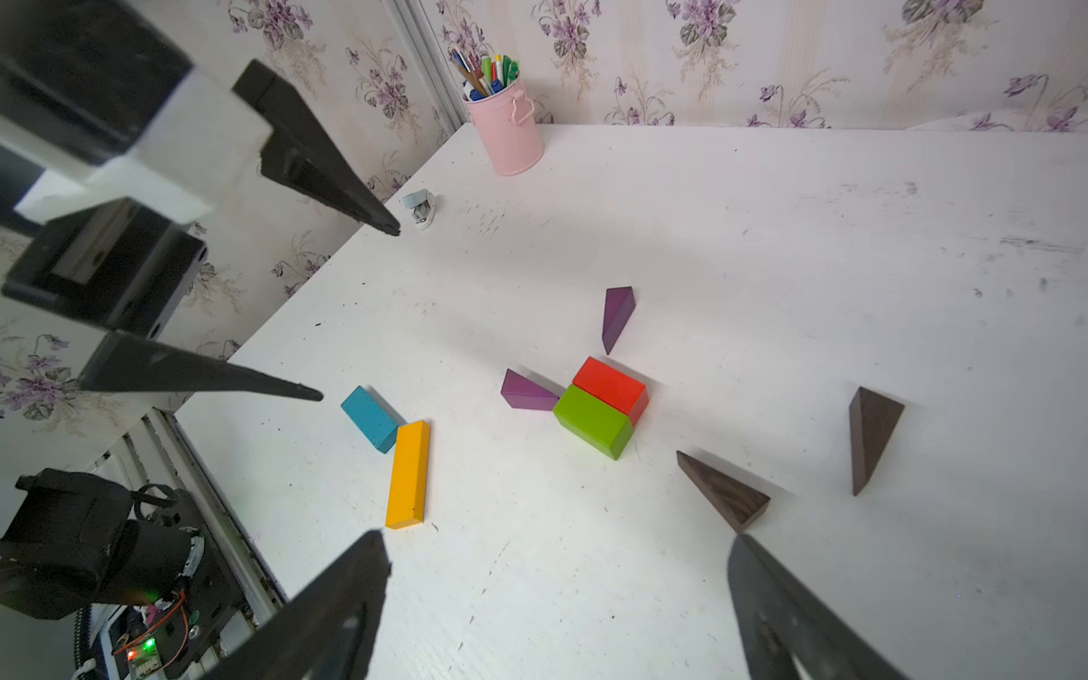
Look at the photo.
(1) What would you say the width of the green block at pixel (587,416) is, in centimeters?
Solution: Something like 3.3 cm.
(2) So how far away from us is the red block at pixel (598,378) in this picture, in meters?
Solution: Approximately 0.337 m.
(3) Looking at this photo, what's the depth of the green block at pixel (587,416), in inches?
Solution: 12.6 in from the camera.
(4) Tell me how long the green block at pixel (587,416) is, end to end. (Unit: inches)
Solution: I'd guess 2.5 in.
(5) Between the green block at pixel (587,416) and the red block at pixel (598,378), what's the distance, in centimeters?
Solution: ~3.4 cm
